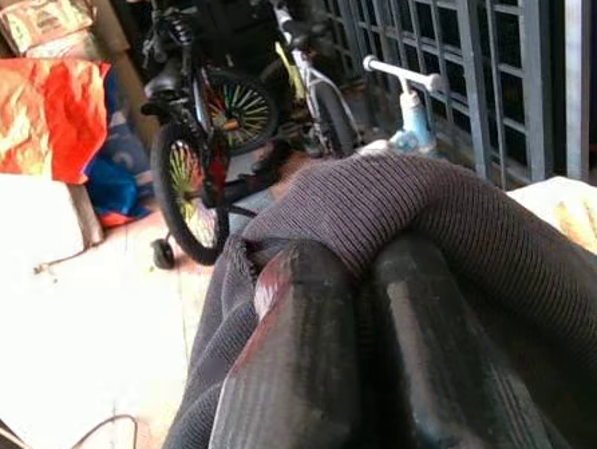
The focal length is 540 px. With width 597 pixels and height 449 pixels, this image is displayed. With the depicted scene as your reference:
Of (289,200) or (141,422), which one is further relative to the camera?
(141,422)

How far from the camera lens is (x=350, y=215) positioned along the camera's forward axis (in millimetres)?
85

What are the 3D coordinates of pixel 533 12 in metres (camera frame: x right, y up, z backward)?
(0.452, 0.407, -1.024)

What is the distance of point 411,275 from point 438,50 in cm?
137.8

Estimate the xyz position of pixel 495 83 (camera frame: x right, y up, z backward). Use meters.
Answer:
(0.438, 0.312, -1.184)

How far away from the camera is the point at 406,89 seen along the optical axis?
132.8cm

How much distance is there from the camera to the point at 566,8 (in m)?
1.049

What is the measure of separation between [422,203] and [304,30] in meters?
1.587

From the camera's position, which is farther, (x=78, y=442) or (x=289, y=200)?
(x=78, y=442)

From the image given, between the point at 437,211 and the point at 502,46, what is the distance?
1198mm

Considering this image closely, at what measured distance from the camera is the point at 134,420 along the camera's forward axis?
119.7cm

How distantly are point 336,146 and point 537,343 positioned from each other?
1.499 metres

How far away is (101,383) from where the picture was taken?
132.5 centimetres

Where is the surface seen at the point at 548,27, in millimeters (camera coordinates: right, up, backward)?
(484, 382, -1030)

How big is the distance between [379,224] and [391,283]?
0.013m

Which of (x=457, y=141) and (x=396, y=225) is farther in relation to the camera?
(x=457, y=141)

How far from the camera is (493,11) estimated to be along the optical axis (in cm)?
111.7

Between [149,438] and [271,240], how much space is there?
118.0cm

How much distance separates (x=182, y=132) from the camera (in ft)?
5.058

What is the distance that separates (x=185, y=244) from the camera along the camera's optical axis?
1.414m

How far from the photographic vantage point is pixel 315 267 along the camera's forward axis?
0.252 ft
